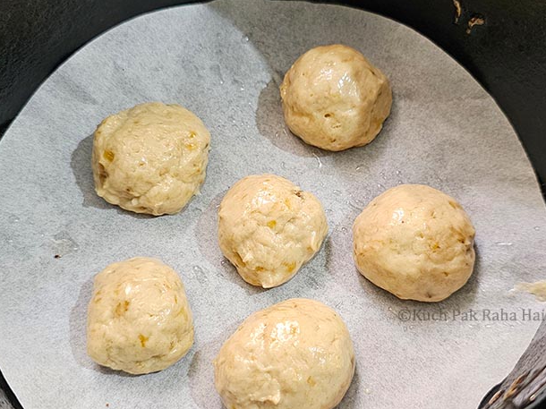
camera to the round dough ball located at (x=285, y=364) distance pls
About 11.7 in.
